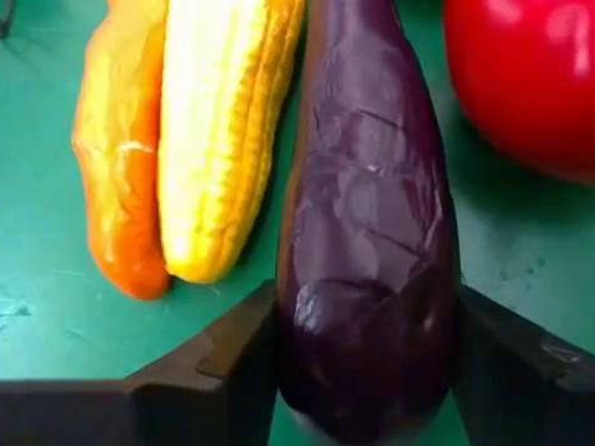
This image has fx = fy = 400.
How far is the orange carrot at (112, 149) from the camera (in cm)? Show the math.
Actual size ≈ 2.7 cm
Opposite edges: (73, 150), (156, 149)
Size in pixels = √((156 - 73)² + (150 - 149)²) = 83 px
Depth = focal length · actual size / size in pixels = 400 · 2.7 / 83 = 13.0 cm
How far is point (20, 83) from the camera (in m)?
0.183
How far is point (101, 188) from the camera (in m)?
0.121
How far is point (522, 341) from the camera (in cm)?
7.0
